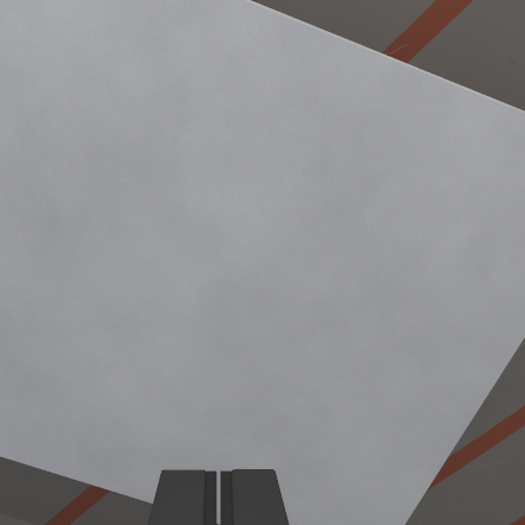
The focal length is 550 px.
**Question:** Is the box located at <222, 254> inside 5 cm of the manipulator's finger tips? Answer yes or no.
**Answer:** no

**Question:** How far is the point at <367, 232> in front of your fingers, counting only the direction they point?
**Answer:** around 11.6 cm

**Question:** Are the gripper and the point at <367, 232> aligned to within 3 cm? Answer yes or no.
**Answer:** no

